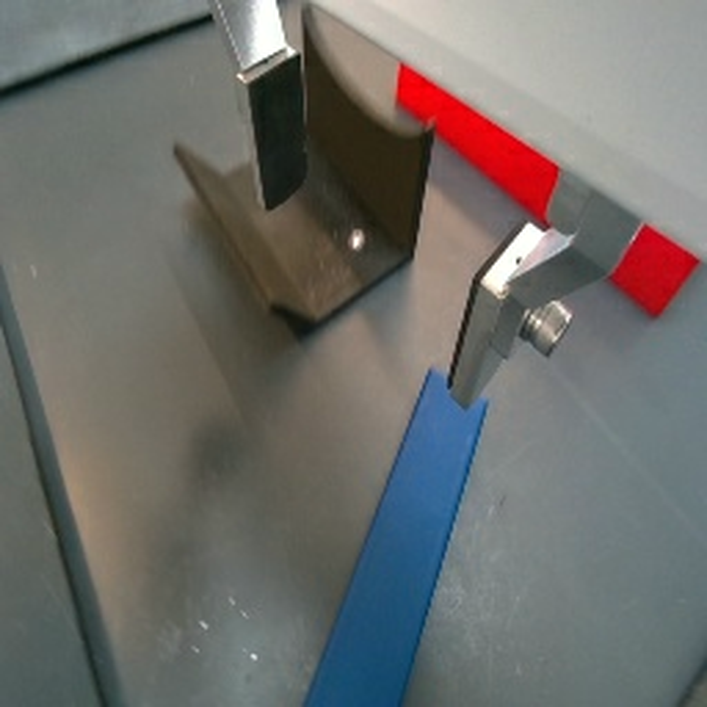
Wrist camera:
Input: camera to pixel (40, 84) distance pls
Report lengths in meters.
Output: 0.36 m
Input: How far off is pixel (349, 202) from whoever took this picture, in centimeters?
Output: 29 cm
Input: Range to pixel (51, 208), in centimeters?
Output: 30 cm
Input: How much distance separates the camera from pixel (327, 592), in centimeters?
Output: 19 cm
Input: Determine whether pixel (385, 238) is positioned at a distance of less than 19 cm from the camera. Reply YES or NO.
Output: NO
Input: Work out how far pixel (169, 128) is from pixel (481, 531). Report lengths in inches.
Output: 12 in
